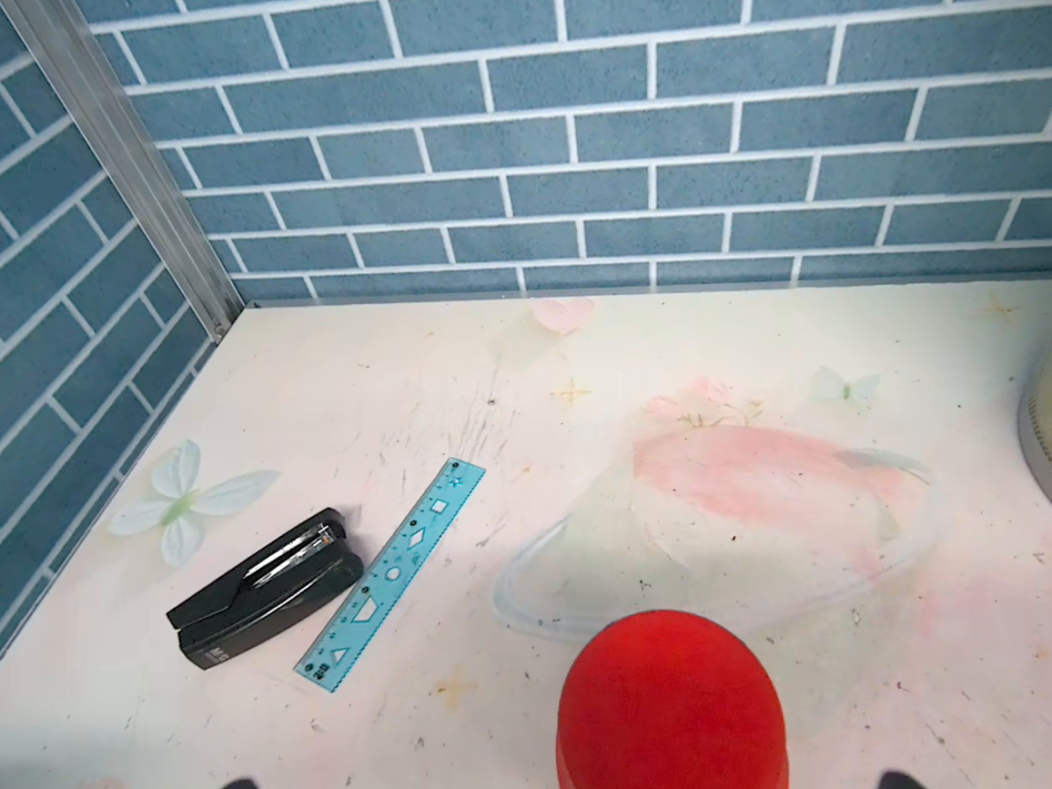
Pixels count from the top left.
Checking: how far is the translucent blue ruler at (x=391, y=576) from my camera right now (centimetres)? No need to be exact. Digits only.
37
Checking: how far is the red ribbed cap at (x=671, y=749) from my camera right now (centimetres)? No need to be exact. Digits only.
17
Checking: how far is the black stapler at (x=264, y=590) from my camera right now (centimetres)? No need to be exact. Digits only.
35
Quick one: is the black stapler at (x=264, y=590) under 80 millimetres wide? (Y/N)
Y.
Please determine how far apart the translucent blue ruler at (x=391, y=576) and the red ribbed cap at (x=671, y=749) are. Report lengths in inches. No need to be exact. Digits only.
9
